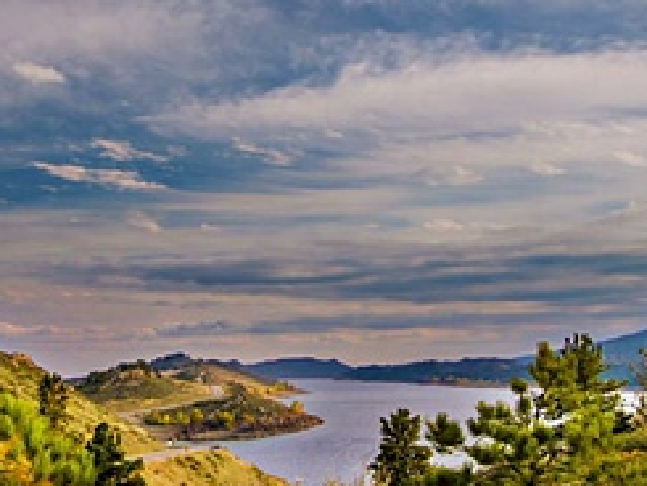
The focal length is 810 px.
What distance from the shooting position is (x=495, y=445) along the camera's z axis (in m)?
8.84

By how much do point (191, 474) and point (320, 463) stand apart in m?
19.4

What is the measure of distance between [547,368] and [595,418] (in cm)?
74

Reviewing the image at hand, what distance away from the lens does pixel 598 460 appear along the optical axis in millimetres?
8778

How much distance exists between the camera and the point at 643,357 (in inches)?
1212

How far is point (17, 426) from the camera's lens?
429 centimetres

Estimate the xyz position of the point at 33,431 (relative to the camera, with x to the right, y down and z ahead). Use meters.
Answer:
(-1.60, 1.04, 4.34)

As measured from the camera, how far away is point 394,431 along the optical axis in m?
57.2

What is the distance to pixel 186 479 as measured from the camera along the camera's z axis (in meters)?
60.1

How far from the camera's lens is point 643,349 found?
29834 mm

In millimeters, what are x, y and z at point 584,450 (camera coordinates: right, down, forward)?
(2785, 2238, 8765)

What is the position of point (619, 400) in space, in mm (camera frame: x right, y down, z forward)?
(3605, 1944, 10054)

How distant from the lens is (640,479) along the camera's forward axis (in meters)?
8.85

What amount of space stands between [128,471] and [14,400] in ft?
104

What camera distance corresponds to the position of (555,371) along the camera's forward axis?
9.02m
